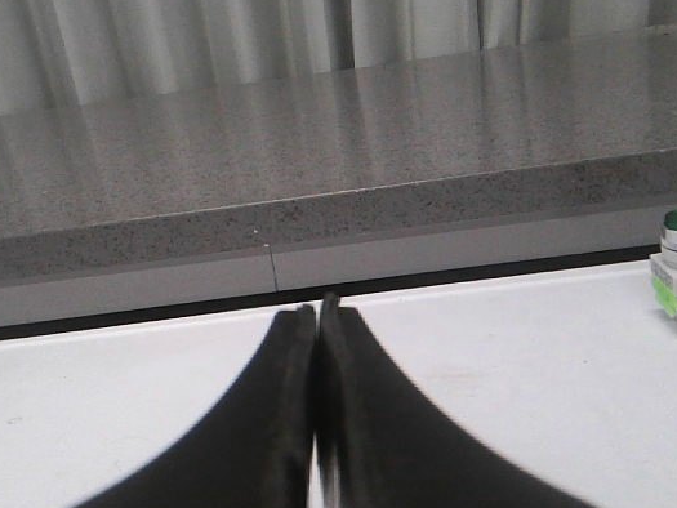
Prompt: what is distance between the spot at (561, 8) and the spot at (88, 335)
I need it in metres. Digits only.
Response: 0.958

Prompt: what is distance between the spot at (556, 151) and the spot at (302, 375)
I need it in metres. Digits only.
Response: 0.481

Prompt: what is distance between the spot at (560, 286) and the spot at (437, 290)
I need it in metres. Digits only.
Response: 0.097

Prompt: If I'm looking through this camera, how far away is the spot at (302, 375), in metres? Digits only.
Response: 0.097

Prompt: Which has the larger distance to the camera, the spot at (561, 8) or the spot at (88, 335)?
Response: spot at (561, 8)

